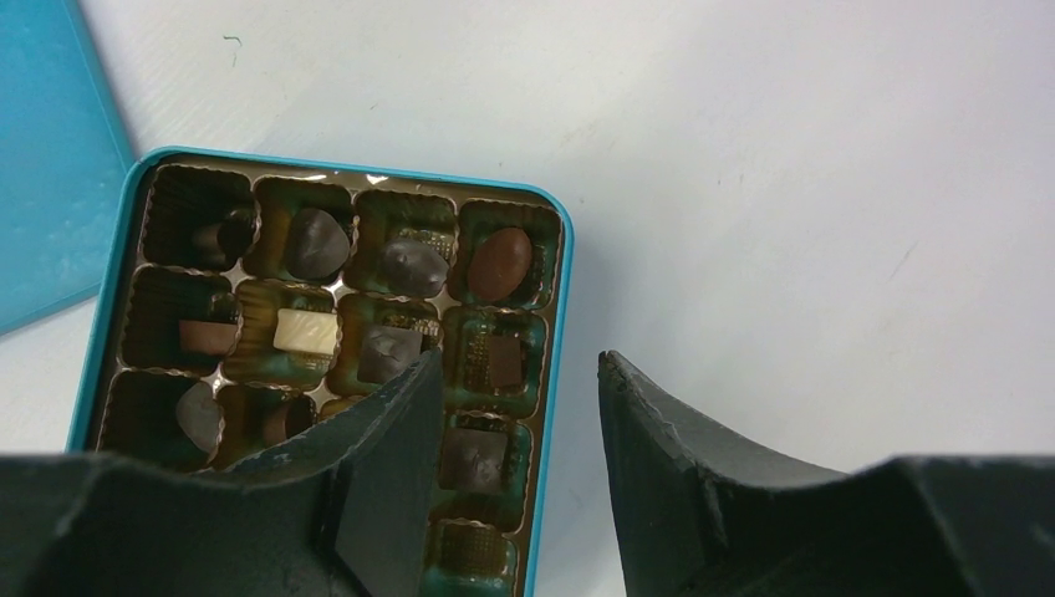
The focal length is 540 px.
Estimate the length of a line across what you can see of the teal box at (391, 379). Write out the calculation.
True size ~ 18.3 cm
Opposite edges: (90, 343), (555, 399)
Size in pixels = sqrt((555 - 90)**2 + (399 - 343)**2) = 468 px
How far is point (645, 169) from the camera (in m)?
0.269
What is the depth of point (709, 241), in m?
0.264
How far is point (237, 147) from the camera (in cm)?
27.6
